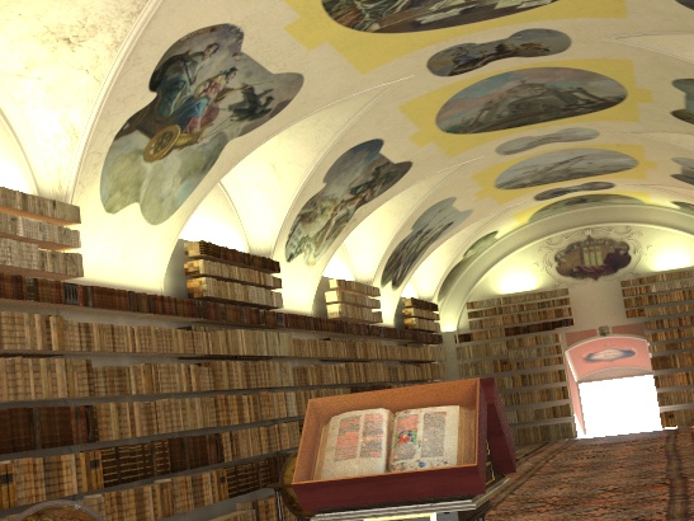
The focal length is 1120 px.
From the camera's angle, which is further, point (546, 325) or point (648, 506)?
point (546, 325)

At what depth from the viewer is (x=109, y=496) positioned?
14.0 m

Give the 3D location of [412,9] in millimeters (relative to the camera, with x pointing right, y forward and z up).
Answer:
(960, 16413, 3660)

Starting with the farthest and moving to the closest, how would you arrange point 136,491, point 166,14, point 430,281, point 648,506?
point 430,281
point 648,506
point 136,491
point 166,14

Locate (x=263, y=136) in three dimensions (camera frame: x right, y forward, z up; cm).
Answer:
(-138, 1838, 203)

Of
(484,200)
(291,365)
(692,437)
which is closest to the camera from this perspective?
(291,365)

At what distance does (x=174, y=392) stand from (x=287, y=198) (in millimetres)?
6343

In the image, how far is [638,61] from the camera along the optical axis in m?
19.8

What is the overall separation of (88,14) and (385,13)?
4.87 metres

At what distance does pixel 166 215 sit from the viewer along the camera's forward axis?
17294mm

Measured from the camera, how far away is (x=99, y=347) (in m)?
14.3

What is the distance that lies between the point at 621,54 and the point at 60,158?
10.0m

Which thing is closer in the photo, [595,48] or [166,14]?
[166,14]

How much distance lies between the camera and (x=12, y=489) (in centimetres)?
1192

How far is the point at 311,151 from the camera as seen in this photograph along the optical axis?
20876 mm

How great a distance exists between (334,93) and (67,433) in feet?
25.9

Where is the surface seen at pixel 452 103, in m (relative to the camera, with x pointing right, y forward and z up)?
(2.03, 21.81, 3.03)

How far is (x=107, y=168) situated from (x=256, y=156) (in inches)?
235

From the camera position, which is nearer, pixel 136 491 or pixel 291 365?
pixel 136 491

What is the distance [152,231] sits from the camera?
1708cm

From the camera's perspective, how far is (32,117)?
46.5 ft

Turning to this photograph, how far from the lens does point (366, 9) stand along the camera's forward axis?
15903 millimetres

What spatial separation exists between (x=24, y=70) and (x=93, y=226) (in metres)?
2.58
